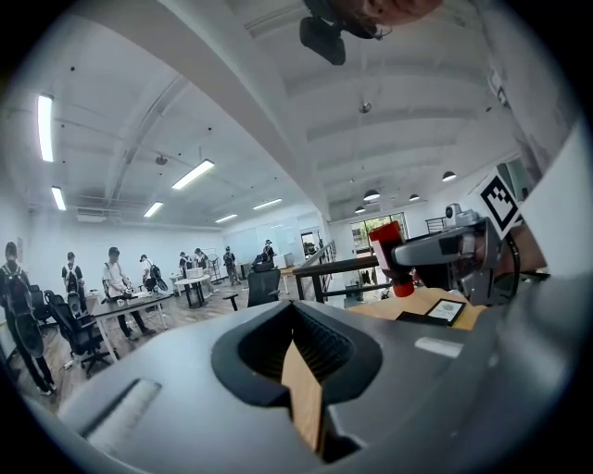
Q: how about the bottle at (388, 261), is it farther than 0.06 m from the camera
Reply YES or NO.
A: YES
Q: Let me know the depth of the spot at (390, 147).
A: 3.69 m
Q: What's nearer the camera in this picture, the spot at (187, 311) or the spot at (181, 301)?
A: The spot at (187, 311)
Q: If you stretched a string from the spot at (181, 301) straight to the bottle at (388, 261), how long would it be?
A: 5.77 m
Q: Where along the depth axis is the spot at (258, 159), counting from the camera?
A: 3.65 m
